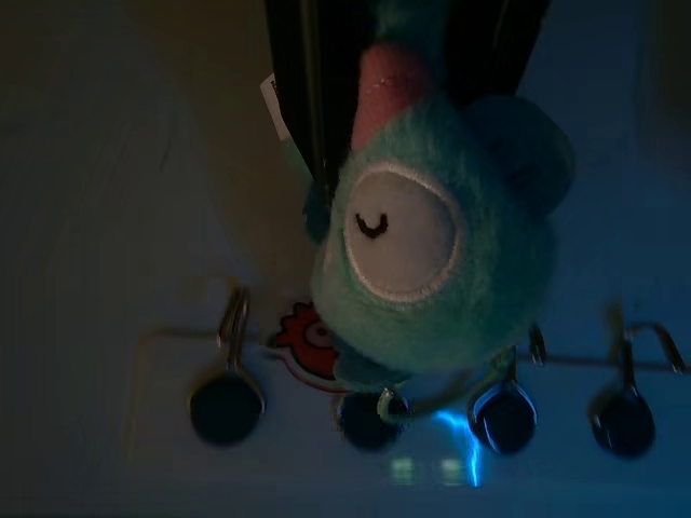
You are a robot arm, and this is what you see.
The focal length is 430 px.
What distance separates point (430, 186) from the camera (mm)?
62 millimetres
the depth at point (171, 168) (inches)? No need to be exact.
6 inches
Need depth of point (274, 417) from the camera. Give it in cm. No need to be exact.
14 centimetres
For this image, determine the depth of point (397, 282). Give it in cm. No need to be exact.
7 centimetres
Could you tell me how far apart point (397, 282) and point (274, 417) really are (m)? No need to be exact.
0.09 metres
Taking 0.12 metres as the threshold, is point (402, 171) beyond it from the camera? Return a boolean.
False
